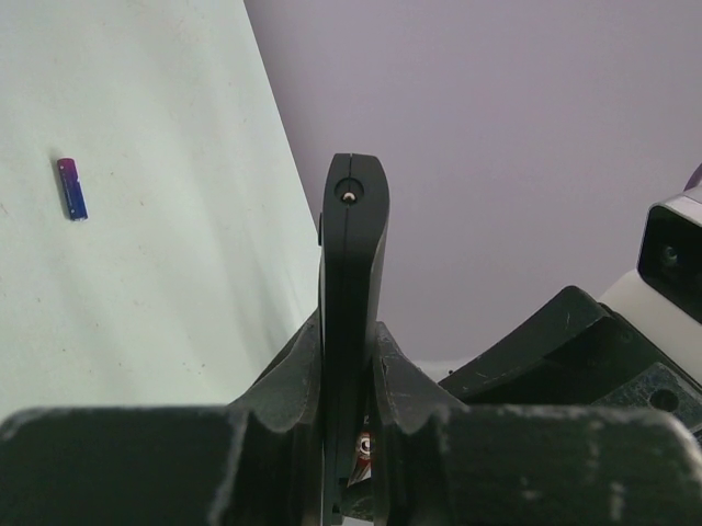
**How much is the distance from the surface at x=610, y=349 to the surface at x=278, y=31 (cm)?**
I'd say 73.9 cm.

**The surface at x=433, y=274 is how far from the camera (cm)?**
I'd say 78.5 cm.

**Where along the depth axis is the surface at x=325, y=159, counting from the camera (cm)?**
Estimated at 77.0 cm.

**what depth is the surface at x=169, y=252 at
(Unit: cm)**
Around 38.6 cm.

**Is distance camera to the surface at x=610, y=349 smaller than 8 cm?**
nope

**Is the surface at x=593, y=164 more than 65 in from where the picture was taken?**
nope

